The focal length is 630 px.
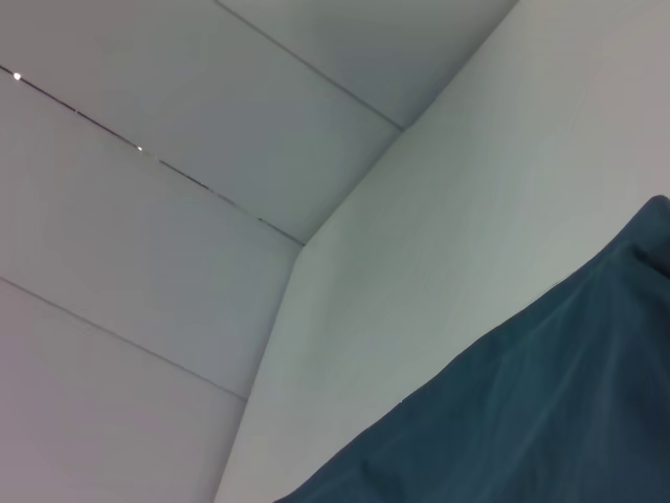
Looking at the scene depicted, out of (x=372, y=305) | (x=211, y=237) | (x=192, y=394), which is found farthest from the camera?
(x=211, y=237)

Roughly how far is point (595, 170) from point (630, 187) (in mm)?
54

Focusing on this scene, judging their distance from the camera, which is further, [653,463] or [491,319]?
[491,319]

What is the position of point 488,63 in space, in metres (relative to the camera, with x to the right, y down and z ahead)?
(0.200, -0.259, 0.868)

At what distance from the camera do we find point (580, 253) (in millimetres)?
450

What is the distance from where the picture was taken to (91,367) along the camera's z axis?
98.9cm

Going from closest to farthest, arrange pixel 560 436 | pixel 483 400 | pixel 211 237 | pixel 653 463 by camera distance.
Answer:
pixel 653 463, pixel 560 436, pixel 483 400, pixel 211 237

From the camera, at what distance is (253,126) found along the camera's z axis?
1.148 meters

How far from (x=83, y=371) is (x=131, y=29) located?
559mm

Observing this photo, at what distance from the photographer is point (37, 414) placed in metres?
0.913

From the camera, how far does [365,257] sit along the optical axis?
90.5 cm

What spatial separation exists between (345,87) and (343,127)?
0.077m

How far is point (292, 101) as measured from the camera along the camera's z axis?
1093mm

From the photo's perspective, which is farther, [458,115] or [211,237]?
[211,237]

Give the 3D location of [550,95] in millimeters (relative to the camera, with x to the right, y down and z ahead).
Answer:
(208, -158, 636)

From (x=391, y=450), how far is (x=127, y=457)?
550mm

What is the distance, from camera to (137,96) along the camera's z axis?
1152 mm

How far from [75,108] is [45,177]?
155 millimetres

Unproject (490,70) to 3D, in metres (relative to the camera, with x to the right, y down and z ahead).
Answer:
(0.197, -0.242, 0.842)

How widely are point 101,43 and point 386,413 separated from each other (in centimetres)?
84.3

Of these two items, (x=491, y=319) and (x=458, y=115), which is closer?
(x=491, y=319)

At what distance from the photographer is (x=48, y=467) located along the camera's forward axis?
2.899ft

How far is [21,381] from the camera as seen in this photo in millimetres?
927
